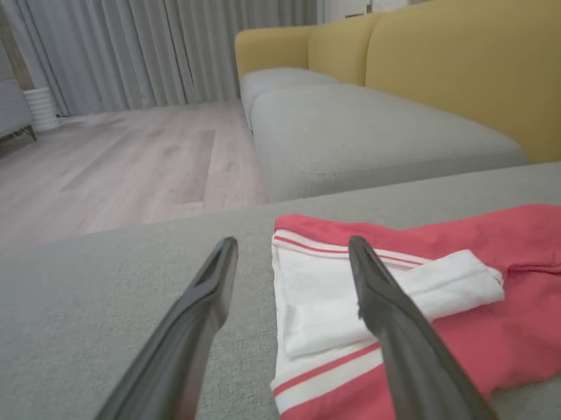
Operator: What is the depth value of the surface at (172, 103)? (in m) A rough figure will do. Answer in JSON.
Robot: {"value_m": 3.3}
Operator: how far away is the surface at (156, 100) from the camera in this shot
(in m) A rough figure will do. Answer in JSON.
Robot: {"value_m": 3.2}
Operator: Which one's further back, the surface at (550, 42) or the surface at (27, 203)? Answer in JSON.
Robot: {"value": "surface at (27, 203)"}
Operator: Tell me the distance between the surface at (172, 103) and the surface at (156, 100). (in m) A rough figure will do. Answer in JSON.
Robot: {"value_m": 0.2}
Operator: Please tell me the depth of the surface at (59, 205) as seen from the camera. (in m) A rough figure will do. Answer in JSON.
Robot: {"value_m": 1.3}
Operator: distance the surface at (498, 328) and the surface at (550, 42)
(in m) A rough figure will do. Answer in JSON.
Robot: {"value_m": 0.7}
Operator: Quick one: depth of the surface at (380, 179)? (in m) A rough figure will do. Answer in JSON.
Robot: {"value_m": 0.5}
